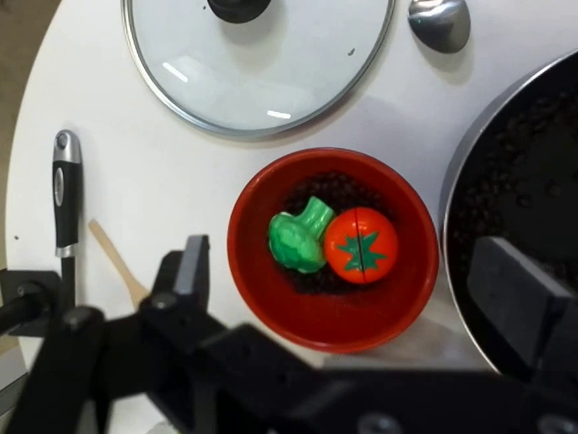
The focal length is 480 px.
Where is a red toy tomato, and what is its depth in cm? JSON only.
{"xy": [359, 241], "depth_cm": 35.8}
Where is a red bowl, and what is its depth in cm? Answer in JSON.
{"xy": [333, 323], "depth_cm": 38.0}
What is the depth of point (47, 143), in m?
0.516
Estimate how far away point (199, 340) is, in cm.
9.9
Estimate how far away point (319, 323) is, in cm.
38.3
